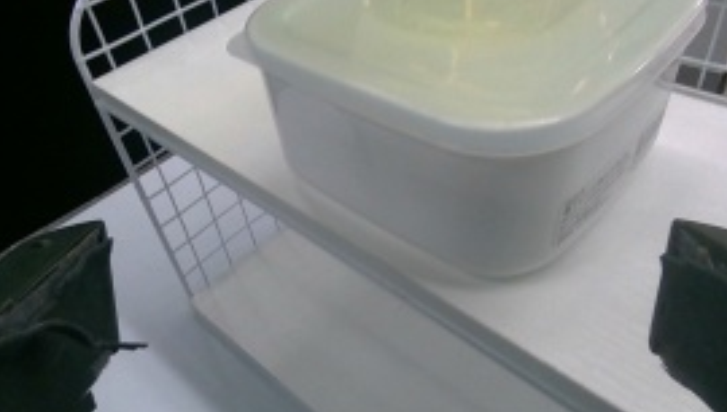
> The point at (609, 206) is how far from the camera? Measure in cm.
19.4cm
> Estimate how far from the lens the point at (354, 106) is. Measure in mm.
162mm
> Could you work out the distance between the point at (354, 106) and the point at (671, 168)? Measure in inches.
5.0in
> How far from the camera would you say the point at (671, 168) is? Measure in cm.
21.5cm
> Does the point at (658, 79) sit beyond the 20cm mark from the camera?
No
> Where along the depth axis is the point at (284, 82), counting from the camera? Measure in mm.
189mm
